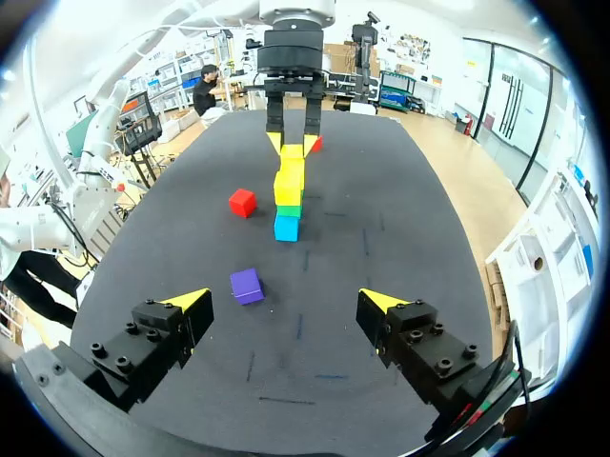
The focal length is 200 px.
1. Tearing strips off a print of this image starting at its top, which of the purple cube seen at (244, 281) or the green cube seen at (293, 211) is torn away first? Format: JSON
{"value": "the green cube"}
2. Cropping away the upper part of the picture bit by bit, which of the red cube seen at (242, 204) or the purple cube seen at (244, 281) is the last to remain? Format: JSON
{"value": "the purple cube"}
